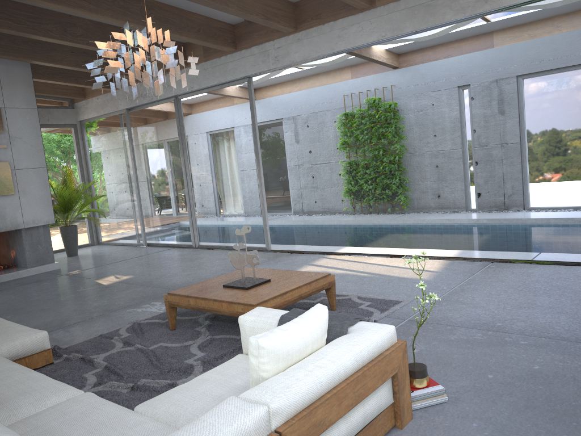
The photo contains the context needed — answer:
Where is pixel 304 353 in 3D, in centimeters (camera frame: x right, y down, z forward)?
(6, 60, 223)

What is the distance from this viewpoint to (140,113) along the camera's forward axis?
970cm

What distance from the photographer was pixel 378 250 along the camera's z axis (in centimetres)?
718

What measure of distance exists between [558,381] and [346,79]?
9661mm

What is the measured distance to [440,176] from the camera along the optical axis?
10385 millimetres

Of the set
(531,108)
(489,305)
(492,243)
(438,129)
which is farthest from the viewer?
(438,129)

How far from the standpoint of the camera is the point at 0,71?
308 inches

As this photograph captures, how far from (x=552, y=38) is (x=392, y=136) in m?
3.36

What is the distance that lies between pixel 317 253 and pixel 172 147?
365 centimetres

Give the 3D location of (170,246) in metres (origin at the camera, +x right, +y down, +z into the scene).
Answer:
(-2.32, 0.54, 9.71)

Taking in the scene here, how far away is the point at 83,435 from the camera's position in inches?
84.3

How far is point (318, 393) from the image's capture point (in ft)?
6.60

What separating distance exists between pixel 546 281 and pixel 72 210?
27.8 feet

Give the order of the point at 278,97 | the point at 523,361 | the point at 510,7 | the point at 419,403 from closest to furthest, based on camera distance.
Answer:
the point at 419,403, the point at 523,361, the point at 510,7, the point at 278,97

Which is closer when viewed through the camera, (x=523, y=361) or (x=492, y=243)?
(x=523, y=361)

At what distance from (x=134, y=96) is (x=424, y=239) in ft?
18.2

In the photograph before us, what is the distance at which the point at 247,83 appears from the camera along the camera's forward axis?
784 cm

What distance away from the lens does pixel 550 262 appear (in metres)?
5.40

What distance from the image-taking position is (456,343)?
3499 millimetres

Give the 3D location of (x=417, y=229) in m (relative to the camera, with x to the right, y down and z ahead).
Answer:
(2.29, 0.20, 9.07)

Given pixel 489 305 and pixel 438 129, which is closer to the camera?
pixel 489 305

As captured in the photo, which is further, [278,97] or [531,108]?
[278,97]

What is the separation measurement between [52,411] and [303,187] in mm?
10543
